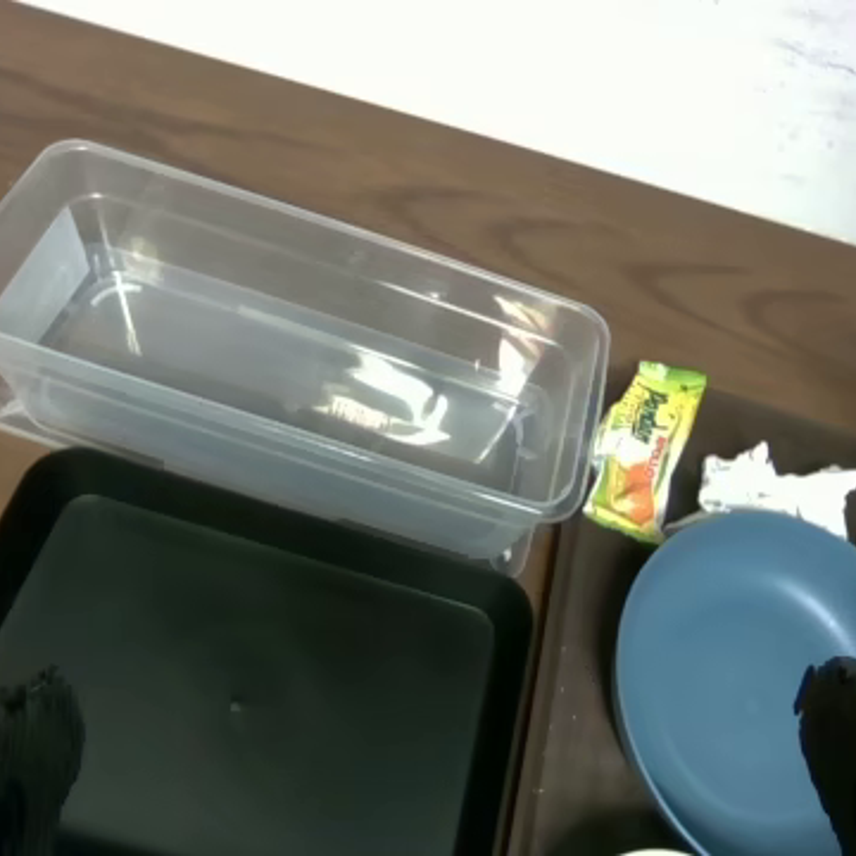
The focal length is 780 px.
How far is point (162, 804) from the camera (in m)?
0.36
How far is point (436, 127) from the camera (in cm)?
62.2
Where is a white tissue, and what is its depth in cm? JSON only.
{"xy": [740, 483], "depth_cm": 48.5}
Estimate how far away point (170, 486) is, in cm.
41.0
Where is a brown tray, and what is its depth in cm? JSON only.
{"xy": [586, 816], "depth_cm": 39.4}
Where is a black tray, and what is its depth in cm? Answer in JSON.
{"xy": [291, 655], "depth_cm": 40.3}
